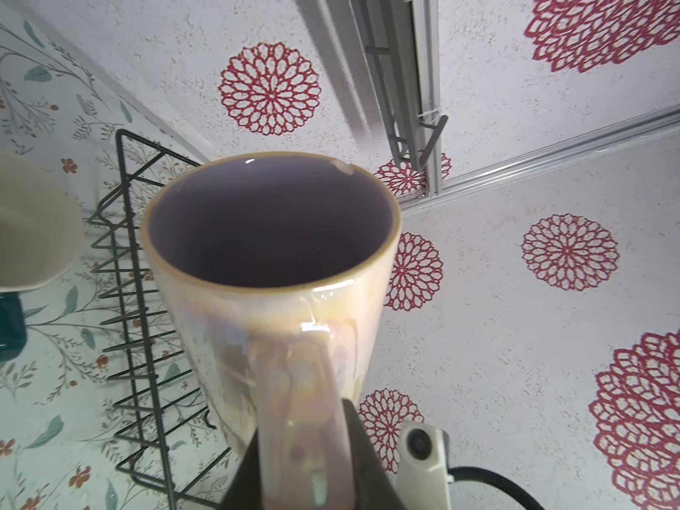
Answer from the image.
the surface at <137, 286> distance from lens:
21.5 centimetres.
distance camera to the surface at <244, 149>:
57.6 centimetres.
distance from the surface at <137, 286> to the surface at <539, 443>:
77.3 centimetres.
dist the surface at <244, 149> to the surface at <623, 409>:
87.8 centimetres.
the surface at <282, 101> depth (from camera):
49.4 centimetres.
